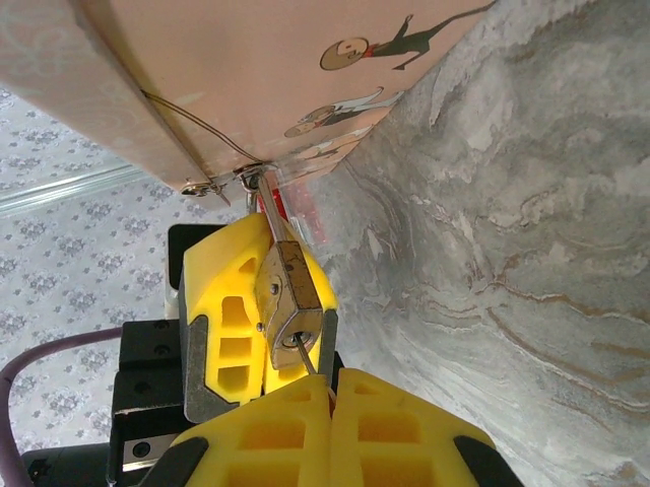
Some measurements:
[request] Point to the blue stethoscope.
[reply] No blue stethoscope in view
[request] Can you tell how far pixel x=456, y=430 is from the camera, in cm?
[reply] 6.5 cm
[request] Find the real distance, not the image one, between pixel x=71, y=288 and pixel x=300, y=272. (in cm)
[reply] 81.3 cm
[request] Quick check: how far is pixel x=130, y=328 from the small brass padlock at x=295, y=294, in cm?
[reply] 10.5 cm
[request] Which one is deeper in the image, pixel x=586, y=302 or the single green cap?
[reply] Not in view
